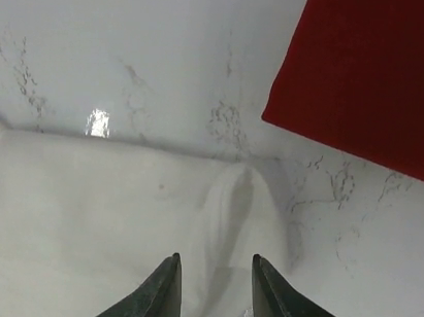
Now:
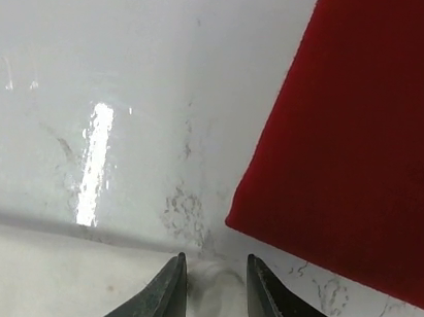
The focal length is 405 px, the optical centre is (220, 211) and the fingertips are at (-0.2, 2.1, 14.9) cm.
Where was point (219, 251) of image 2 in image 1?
[253, 152]
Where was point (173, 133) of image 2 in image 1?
[217, 58]
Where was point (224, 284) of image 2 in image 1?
[256, 179]
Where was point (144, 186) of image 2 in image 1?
[194, 102]
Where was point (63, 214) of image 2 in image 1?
[126, 127]
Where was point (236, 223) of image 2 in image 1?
[270, 117]
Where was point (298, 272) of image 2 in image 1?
[315, 165]
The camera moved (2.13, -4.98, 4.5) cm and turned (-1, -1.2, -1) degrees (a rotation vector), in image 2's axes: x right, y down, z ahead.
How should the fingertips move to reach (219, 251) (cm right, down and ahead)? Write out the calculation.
Same point in image 1: (253, 152)
Lens distortion: small
With the camera's turn undone = (253, 152) rotated by (1, 1.2, 1) degrees = (263, 145)
Disparity in y = 145 - 251 = -106 px
Pixels from centre = 145 - 211 = -66 px
Depth = (focal length · move down - pixels from centre · move ahead) / disparity = (405 · (-4.98) - (-66) · 4.5) / (-106) = (-2016.9 - (-297)) / (-106) = -1719.9 / (-106) = 16.2 cm
Right of the camera = (x - centre x) · depth / focal length = (219 - 220) · 16.2 / 405 = 0.0 cm
Down from the camera = (y - centre y) · depth / focal length = (251 - 211) · 16.2 / 405 = 1.6 cm
From the fingertips = (right, down, depth) - fingertips = (0.0, 1.6, 16.2) - (-0.2, 2.1, 14.9) = (0.2, -0.5, 1.3) cm
Between the fingers? maybe
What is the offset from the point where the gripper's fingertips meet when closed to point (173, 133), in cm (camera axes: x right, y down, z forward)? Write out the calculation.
Same point in image 1: (217, 58)
Lens distortion: small
With the camera's turn undone = (217, 58) rotated by (1, 1.2, 1) degrees = (228, 50)
Disparity in y = 50 - 133 = -83 px
Pixels from centre = 50 - 211 = -161 px
Depth = (focal length · move down - pixels from centre · move ahead) / disparity = (405 · (-4.98) - (-161) · 4.5) / (-83) = (-2016.9 - (-724.5)) / (-83) = -1292.4 / (-83) = 15.6 cm
Right of the camera = (x - centre x) · depth / focal length = (173 - 220) · 15.6 / 405 = -1.8 cm
Down from the camera = (y - centre y) · depth / focal length = (133 - 211) · 15.6 / 405 = -3.0 cm
From the fingertips = (right, down, depth) - fingertips = (-1.8, -3.0, 15.6) - (-0.2, 2.1, 14.9) = (-1.6, -5.1, 0.7) cm
Between the fingers? no
